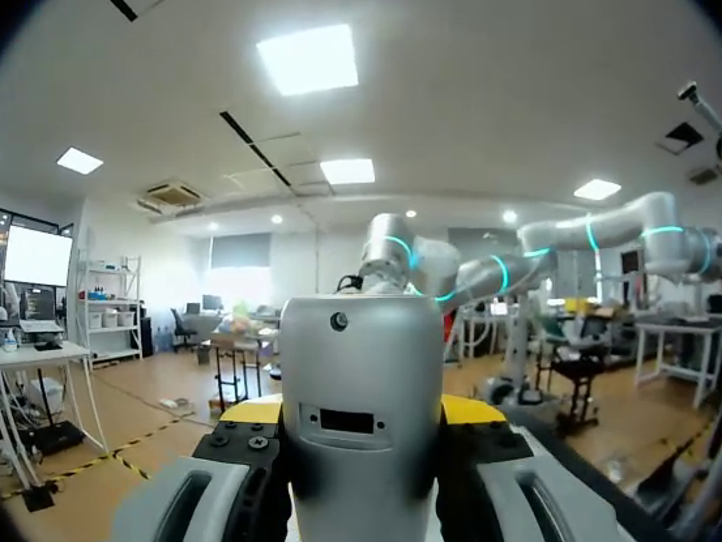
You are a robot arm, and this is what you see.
Prompt: Camera distance of the probe at (359, 466), in metres?
Response: 0.07 metres

Prompt: farther from camera: the surface at (227, 269) than the surface at (401, 290)? (Y/N)
Response: Y

Prompt: I want the depth gap: how far behind the surface at (226, 140) is the surface at (551, 190), in metres?
Response: 0.97 metres

Prompt: If you measured straight from the surface at (199, 312) to the probe at (359, 466) with a ruler, what would you get, in metres?
Response: 6.16 metres

Prompt: what depth is the surface at (323, 159) at
Answer in metres.
Response: 2.96 metres

Prompt: dist the surface at (401, 290) to the surface at (226, 140), in metres?
Response: 2.67 metres

Prompt: How far back from the lens is the surface at (199, 312), in metres?
Response: 5.11 metres

